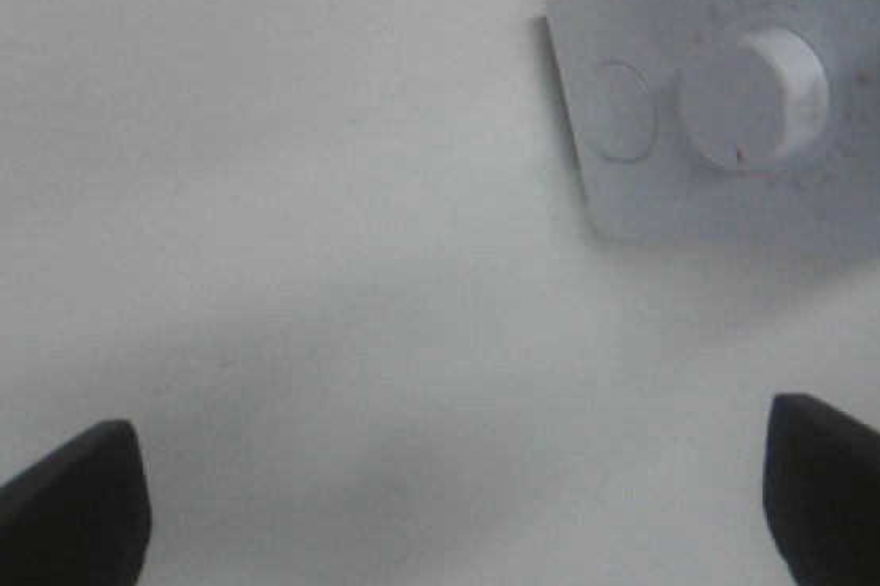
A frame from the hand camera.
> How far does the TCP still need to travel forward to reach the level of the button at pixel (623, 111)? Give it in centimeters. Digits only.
18.1
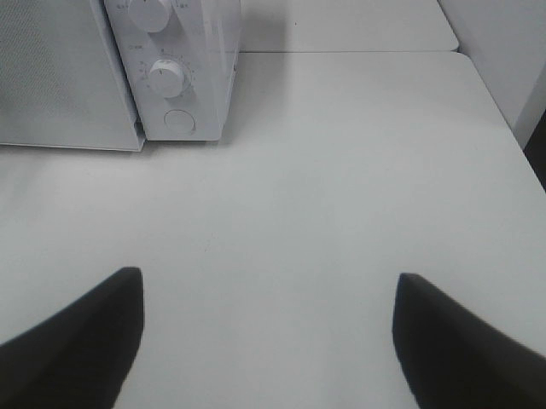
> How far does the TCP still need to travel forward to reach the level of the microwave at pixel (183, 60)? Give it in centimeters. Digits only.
36.8
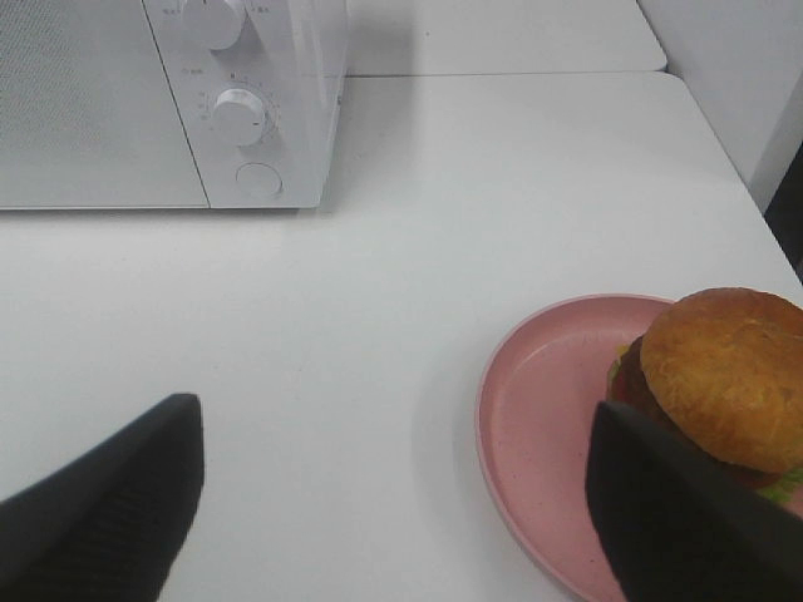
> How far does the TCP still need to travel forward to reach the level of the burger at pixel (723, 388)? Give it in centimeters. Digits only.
14.7
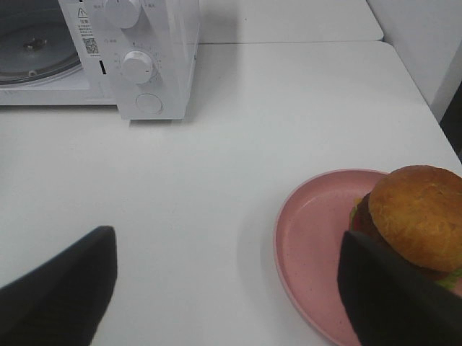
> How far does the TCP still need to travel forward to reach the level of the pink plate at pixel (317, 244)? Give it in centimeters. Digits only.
21.5
